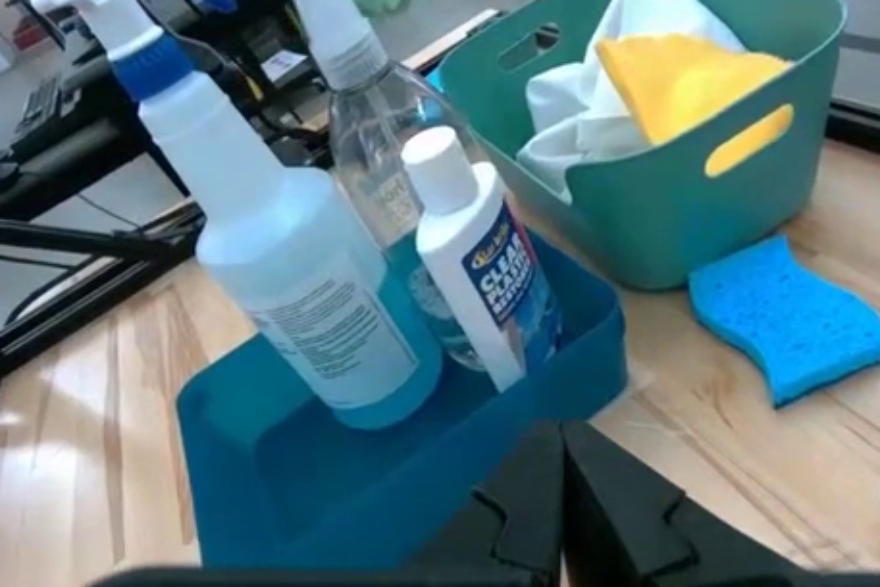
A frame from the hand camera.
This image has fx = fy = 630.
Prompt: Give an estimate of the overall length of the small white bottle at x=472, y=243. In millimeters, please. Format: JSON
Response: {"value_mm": 132}

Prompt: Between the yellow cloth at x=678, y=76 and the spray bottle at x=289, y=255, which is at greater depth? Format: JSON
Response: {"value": "yellow cloth"}

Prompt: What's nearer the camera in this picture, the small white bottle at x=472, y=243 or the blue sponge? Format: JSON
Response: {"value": "small white bottle"}

